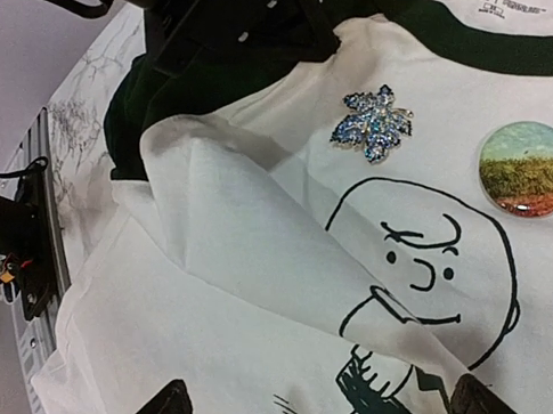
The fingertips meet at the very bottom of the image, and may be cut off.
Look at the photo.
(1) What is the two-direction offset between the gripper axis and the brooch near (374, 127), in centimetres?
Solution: right: 2.8 / up: 4.1
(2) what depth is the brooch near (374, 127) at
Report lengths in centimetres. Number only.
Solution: 18.9
